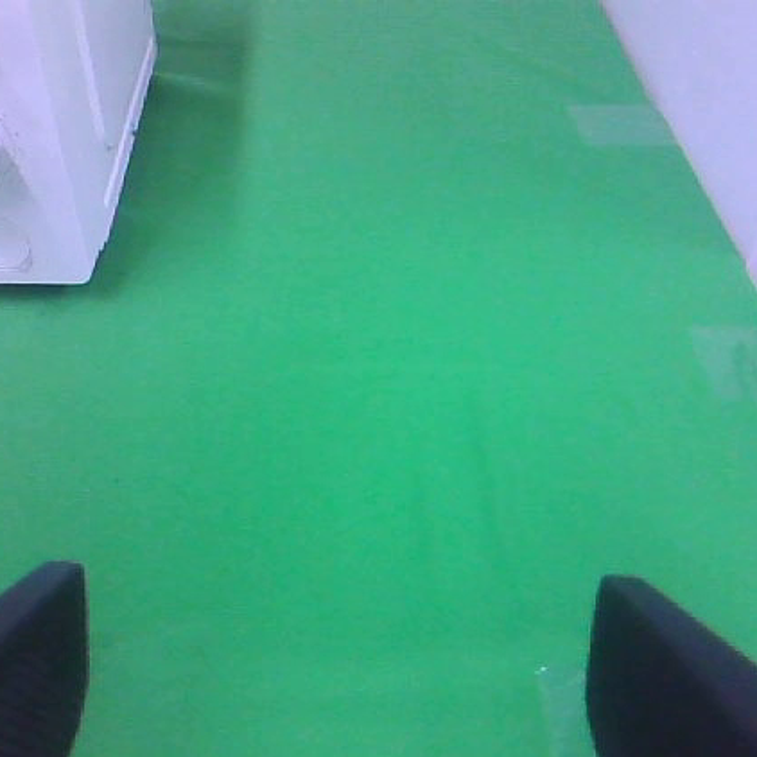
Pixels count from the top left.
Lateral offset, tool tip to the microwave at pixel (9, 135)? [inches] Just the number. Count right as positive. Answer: -6.2
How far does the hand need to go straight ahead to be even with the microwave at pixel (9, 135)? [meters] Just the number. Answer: 0.357
